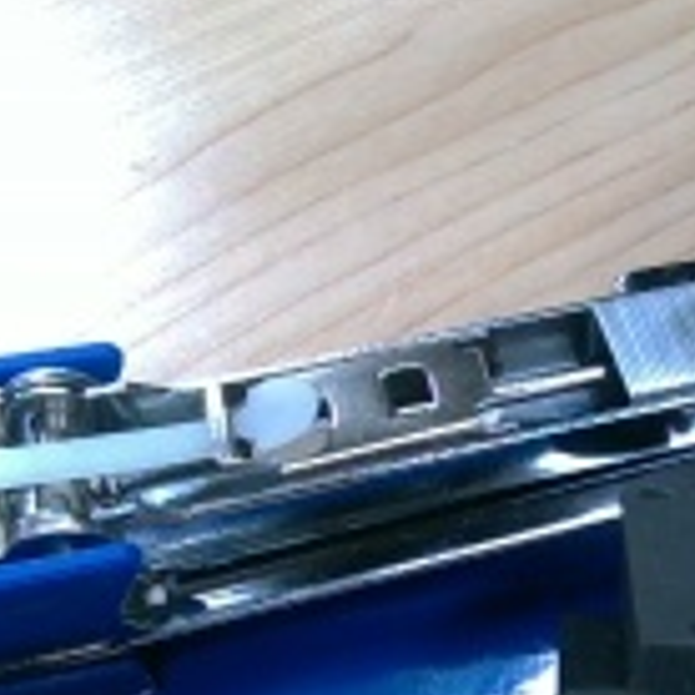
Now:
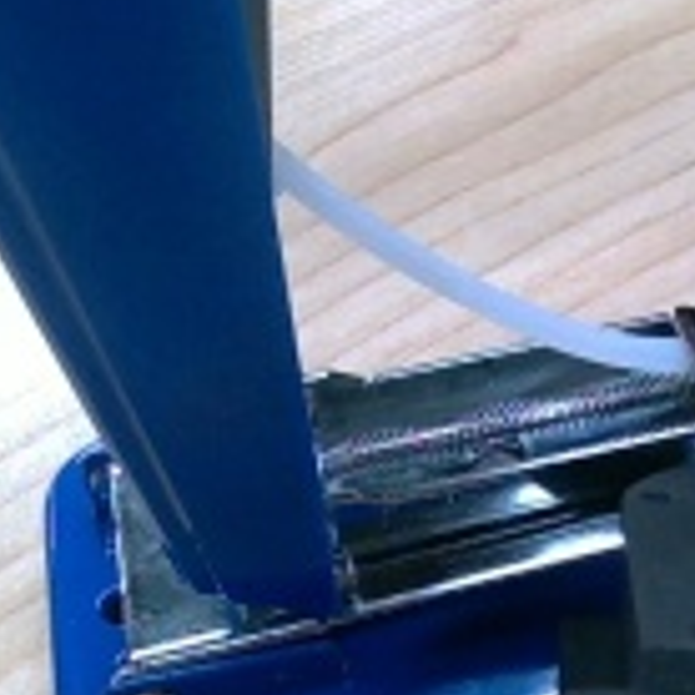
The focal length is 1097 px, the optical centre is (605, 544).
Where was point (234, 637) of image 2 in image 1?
[35, 656]
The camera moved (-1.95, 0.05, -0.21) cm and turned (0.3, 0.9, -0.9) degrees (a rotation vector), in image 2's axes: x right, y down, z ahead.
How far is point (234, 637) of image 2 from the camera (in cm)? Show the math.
Same point in image 1: (35, 656)
Lens distortion: small
With the camera's turn undone = (35, 656) rotated by (-0.3, -0.9, 0.9) degrees = (11, 654)
Disparity in x = 11 - 234 = -223 px
Pixels from centre = 11 - 605 = -594 px
Depth = (focal length * move right - pixels from centre * move ahead) / disparity = (1097 * (-1.95) - (-594) * (-0.21)) / (-223) = (-2139.15 - 124.74) / (-223) = -2263.89 / (-223) = 10.2 cm
